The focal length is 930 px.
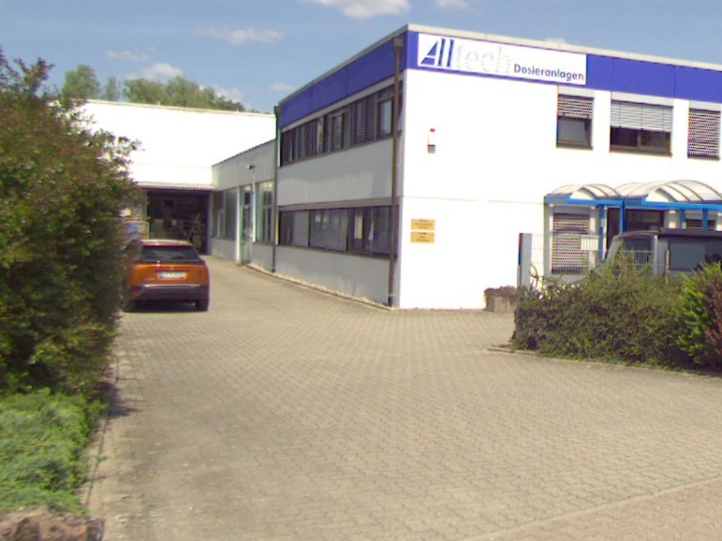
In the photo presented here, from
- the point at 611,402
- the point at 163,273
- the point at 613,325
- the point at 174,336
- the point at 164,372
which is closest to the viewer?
the point at 611,402

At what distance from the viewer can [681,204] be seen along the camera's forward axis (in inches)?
882

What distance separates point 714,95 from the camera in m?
23.9

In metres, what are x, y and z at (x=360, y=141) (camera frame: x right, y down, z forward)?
(0.03, -3.32, 25.00)

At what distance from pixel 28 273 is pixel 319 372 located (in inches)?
183

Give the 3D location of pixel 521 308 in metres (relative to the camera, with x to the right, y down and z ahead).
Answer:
(2.35, 0.54, 13.46)

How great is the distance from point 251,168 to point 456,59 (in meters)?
21.1

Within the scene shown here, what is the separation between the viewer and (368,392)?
9384mm

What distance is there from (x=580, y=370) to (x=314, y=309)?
420 inches

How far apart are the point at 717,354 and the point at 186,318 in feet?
36.8

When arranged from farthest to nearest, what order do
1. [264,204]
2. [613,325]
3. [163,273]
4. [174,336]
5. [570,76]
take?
1. [264,204]
2. [570,76]
3. [163,273]
4. [174,336]
5. [613,325]

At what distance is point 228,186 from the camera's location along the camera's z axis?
1940 inches

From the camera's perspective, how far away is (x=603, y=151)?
75.7 feet

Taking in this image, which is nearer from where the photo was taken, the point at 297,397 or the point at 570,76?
the point at 297,397

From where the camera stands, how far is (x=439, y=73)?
2177 cm

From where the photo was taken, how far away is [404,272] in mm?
21808

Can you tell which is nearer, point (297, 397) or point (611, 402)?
point (611, 402)

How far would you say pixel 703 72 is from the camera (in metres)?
23.8

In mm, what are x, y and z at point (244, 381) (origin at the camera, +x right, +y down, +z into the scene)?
(-1214, 1147, 10284)

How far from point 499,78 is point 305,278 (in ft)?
38.0

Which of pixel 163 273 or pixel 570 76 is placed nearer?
pixel 163 273

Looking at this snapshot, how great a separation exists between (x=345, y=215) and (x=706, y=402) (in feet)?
62.3

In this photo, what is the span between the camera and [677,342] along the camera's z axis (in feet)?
37.0
